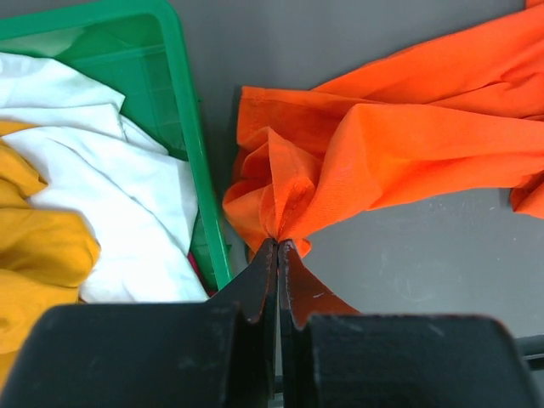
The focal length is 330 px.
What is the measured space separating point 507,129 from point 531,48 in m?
0.077

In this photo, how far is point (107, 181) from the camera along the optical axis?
0.259 metres

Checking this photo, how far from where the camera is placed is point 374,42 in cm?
26.3

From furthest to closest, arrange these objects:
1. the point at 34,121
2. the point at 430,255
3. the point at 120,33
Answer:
the point at 430,255 → the point at 34,121 → the point at 120,33

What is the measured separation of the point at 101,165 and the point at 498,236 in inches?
13.89

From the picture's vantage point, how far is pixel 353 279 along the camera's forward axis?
1.033 ft

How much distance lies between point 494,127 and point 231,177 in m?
0.203

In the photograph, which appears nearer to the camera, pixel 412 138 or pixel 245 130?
pixel 412 138

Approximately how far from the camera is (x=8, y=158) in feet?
0.746

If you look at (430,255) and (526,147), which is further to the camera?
(430,255)

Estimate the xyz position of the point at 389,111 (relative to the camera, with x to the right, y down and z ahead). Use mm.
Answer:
(78, -64, 228)

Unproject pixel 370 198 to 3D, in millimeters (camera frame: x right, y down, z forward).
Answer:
(59, -4, 210)

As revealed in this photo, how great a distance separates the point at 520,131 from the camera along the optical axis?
233 mm

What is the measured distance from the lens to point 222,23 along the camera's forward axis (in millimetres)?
258

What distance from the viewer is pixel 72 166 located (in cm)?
25.0

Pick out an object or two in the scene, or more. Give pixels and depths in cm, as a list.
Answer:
- green bin [194, 144]: 22.0 cm

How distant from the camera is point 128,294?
273mm

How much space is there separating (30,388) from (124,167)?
0.839 feet
